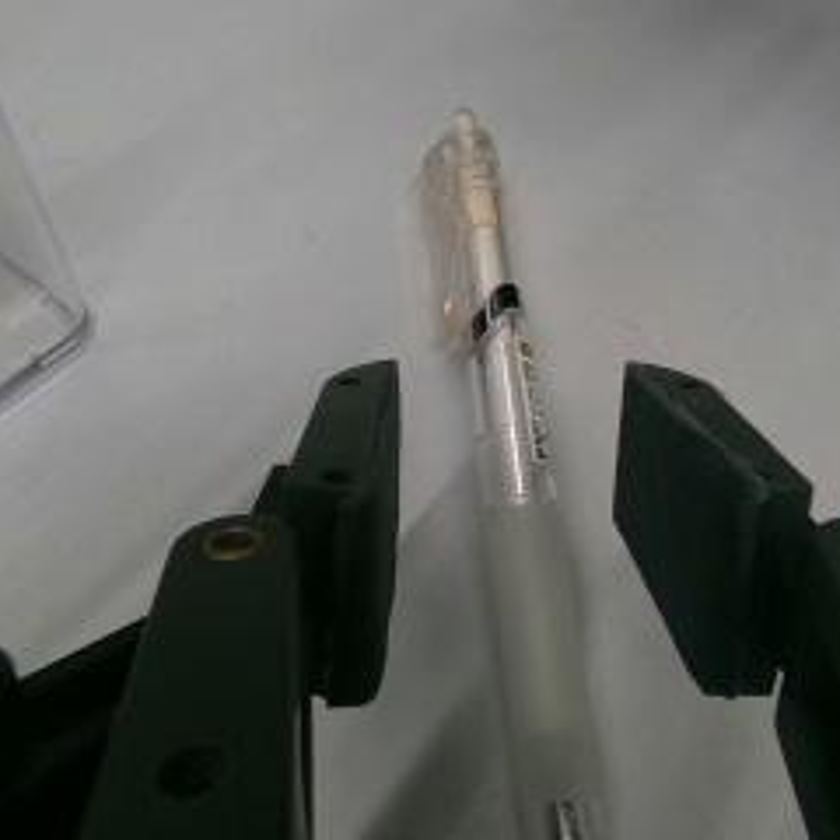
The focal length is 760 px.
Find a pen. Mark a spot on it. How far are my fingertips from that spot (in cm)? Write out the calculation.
Where the fingertips would meet: at (526, 434), depth ≈ 11.2 cm
Pen: at (526, 554), depth ≈ 10.2 cm
Ahead = object depth - fingertip depth = 10.2 - 11.2 = -1.0 cm
Right of the fingertips ≈ -0.1 cm
Down from the fingertips ≈ 1.6 cm
Total distance = √(ahead² + right² + down²) = √((-1.0)² + (-0.1)² + 1.6²) = 1.9 cm
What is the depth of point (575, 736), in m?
0.097
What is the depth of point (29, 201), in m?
0.147
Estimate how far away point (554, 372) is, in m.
0.139
